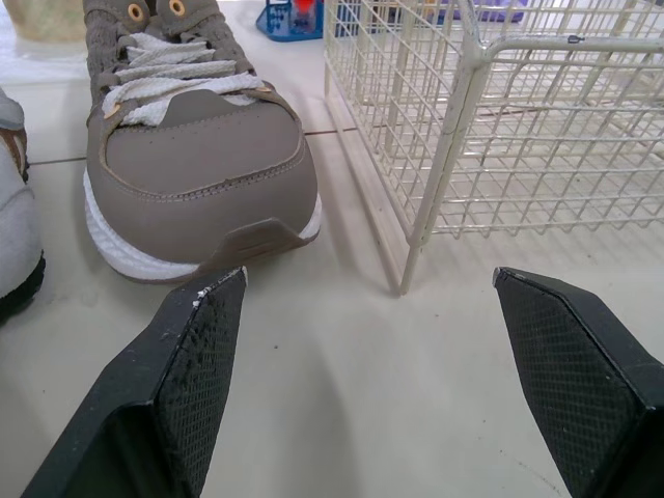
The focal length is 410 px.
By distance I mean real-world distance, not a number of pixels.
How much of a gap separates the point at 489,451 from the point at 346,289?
0.08 meters

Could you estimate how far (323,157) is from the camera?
0.25m

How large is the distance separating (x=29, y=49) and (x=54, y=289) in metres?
0.31

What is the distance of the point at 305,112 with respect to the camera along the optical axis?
11.44 inches

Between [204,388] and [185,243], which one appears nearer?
[204,388]

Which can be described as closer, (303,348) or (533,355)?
(533,355)

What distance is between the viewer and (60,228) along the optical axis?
0.619 ft

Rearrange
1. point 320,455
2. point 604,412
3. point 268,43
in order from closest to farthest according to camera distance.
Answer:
point 604,412 < point 320,455 < point 268,43

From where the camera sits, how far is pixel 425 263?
0.19m

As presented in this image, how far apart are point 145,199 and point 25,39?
357 millimetres

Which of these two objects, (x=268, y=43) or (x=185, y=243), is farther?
(x=268, y=43)

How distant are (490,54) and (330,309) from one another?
106 mm

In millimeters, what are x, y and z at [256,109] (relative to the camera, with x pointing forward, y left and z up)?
(172, 33, 59)

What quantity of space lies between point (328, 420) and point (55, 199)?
0.574 feet

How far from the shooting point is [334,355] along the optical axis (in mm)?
153

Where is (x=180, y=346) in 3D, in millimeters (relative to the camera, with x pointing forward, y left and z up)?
(63, 24, -15)

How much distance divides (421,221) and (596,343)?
10.2cm

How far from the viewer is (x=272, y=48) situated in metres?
0.39

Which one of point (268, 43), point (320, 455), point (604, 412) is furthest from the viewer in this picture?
point (268, 43)

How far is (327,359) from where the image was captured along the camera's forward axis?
0.15 m

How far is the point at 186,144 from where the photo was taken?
0.15 metres

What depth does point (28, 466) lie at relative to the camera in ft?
0.40

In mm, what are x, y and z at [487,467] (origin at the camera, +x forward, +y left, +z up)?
(126, -48, -68)
